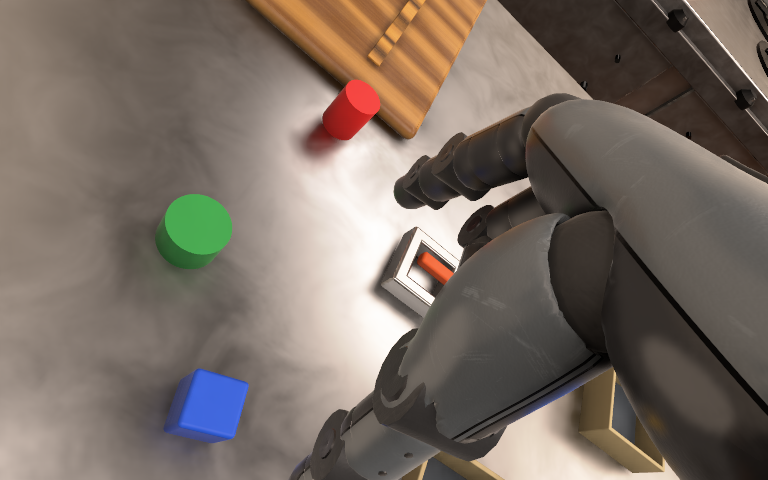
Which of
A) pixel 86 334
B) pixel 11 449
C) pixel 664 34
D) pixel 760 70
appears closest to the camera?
pixel 11 449

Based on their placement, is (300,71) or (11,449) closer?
(11,449)

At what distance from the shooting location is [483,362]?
0.299 ft

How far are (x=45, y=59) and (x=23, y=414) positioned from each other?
9.37 inches

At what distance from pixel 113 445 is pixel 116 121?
220 mm

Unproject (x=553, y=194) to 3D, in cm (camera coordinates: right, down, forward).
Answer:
(3.4, -0.9, 10.3)

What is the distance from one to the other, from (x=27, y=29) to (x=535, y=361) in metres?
0.421

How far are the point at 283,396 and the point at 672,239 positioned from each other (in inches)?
13.05

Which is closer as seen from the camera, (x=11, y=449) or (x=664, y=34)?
(x=11, y=449)

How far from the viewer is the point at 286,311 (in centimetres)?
38.7

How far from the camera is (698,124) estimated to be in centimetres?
162.2

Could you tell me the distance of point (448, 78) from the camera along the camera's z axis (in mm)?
622

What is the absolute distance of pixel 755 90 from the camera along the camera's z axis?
149.6 cm

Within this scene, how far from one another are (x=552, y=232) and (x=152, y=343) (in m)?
0.305

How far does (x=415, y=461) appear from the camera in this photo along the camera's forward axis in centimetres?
11.7

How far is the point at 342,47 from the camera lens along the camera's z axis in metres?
0.507

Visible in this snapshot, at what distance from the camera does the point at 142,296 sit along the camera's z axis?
1.095 ft

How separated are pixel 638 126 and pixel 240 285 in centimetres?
32.2

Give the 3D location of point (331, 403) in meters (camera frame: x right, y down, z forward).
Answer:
(-0.039, 0.122, 0.380)

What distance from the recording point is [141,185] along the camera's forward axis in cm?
36.1

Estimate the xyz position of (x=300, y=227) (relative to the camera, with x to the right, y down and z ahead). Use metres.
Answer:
(-0.069, -0.010, 0.422)

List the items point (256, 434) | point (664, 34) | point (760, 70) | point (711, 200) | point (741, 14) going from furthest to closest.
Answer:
point (741, 14) → point (760, 70) → point (664, 34) → point (256, 434) → point (711, 200)
